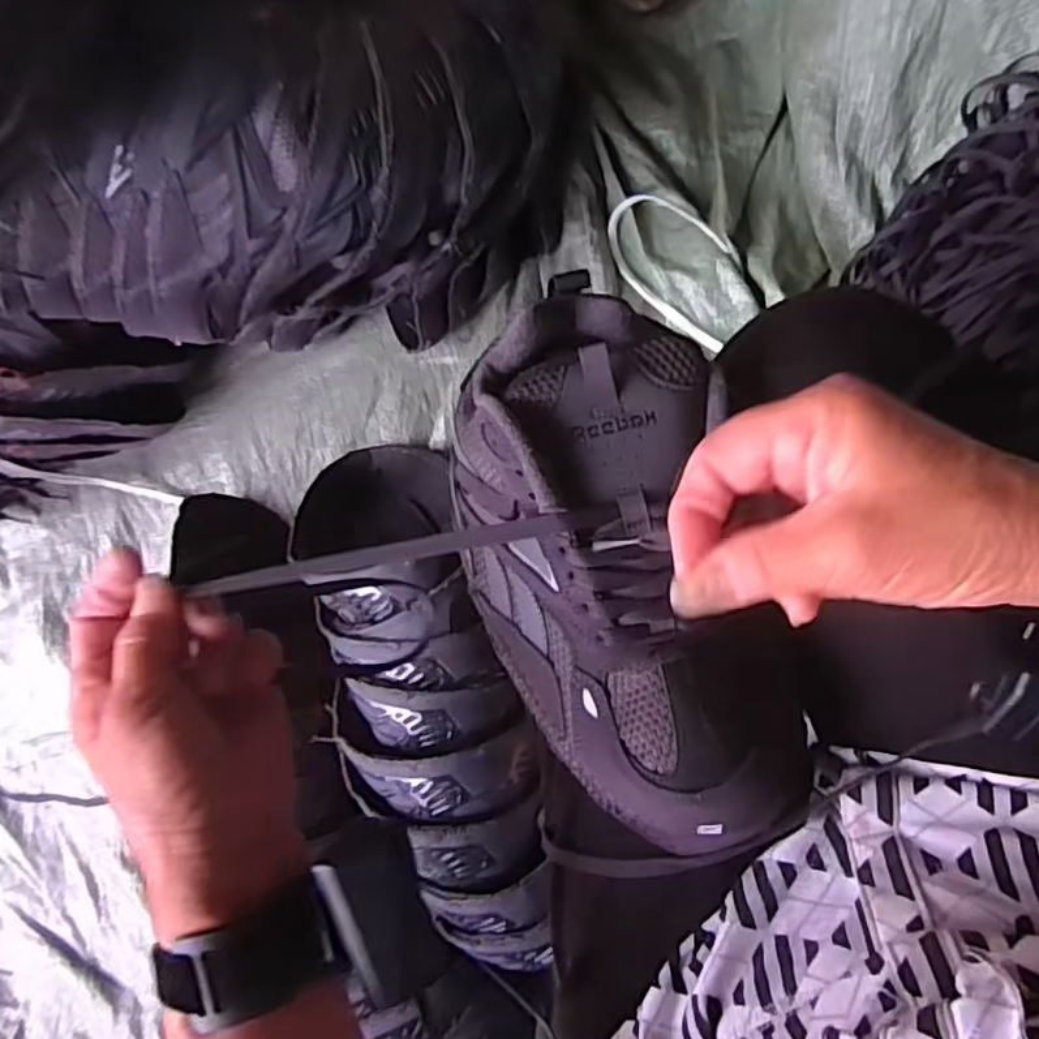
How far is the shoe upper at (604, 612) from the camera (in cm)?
33.6
